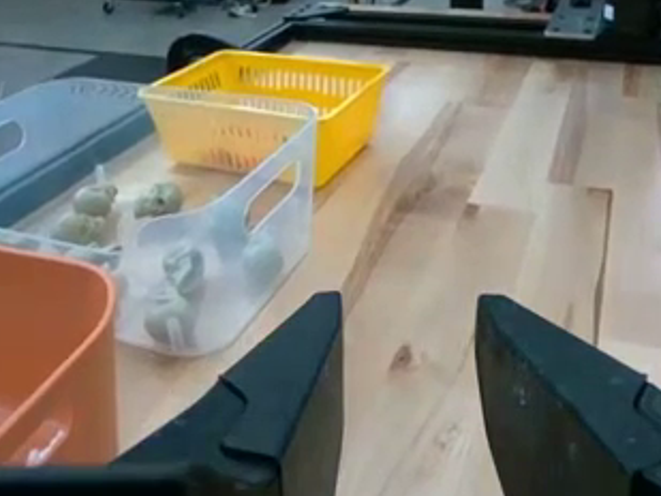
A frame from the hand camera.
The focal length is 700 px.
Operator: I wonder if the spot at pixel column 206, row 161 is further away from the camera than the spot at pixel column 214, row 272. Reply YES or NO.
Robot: YES
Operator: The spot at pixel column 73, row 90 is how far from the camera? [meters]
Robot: I'd say 0.442 m.
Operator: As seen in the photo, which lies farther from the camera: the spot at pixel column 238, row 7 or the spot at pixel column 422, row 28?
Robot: The spot at pixel column 238, row 7 is further.
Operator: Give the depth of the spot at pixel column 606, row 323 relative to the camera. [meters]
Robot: 0.336 m or so.
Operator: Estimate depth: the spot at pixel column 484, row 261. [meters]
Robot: Roughly 0.387 m.
